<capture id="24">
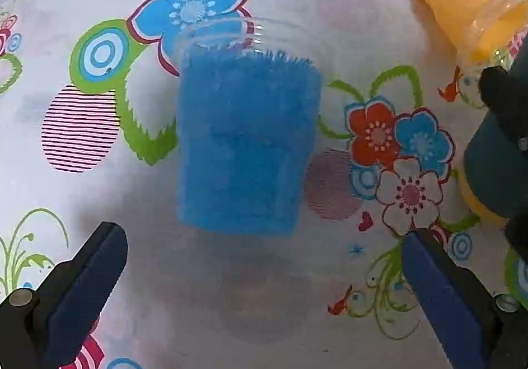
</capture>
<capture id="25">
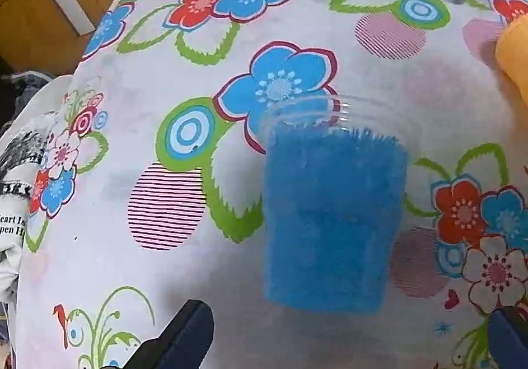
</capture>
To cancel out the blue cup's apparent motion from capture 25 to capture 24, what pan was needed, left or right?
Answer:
Left.
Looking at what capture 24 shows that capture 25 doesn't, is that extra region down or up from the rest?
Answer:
Down.
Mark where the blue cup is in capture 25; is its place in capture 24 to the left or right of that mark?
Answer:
Left.
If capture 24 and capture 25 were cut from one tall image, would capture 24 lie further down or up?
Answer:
Down.
